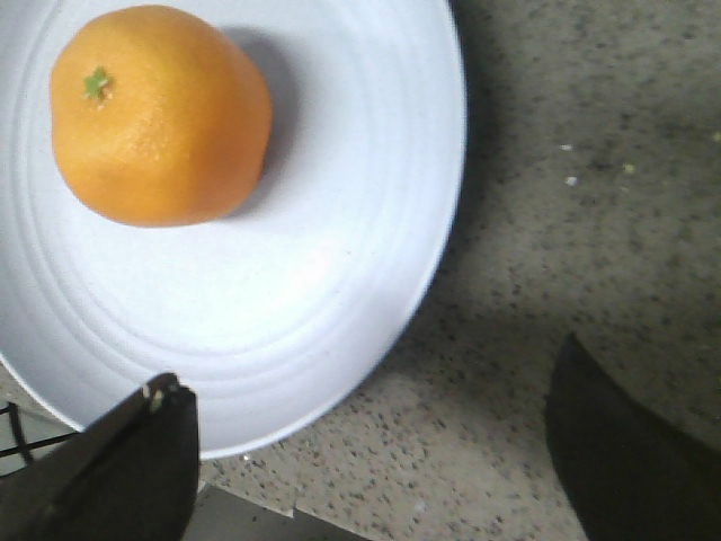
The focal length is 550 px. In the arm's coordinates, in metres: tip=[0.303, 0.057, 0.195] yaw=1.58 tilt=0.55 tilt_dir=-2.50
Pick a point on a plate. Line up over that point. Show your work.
Plate: at (274, 303)
Spot straight below the gripper: (450, 364)
Gap right in the picture ≈ -0.066 m
Gap up in the picture ≈ 0.023 m
Picture right, in the arm's axes = (cos(yaw), sin(yaw)) = (cos(1.58), sin(1.58)) = (-0.009, 1.000)
Picture up, in the arm's axes = (-sin(yaw), cos(yaw)) = (-1.000, -0.009)
Move = gap right × picture right + gap up × picture up = -0.066 × (-0.009, 1.000) + 0.023 × (-1.000, -0.009) = (-0.022, -0.066) m
New position = tip + move = (0.303, 0.057) + (-0.022, -0.066) = (0.281, -0.009) m
Distance to move = √((-0.022)² + (-0.066)²) = 0.070 m
Already lined up (within 0.02 m)? 0.070 ≥ 0.02, so no
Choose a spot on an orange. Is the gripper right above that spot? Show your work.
Orange: at (161, 107)
Spot straight below the gripper: (450, 364)
Gap right in the picture ≈ -0.068 m
Gap up in the picture ≈ 0.081 m
Picture right, in the arm's axes = (cos(yaw), sin(yaw)) = (cos(1.58), sin(1.58)) = (-0.009, 1.000)
Picture up, in the arm's axes = (-sin(yaw), cos(yaw)) = (-1.000, -0.009)
Move = gap right × picture right + gap up × picture up = -0.068 × (-0.009, 1.000) + 0.081 × (-1.000, -0.009) = (-0.080, -0.069) m
New position = tip + move = (0.303, 0.057) + (-0.080, -0.069) = (0.223, -0.012) m
Distance to move = √((-0.080)² + (-0.069)²) = 0.106 m
Lined up (within 0.02 m)? 0.106 ≥ 0.02, so no
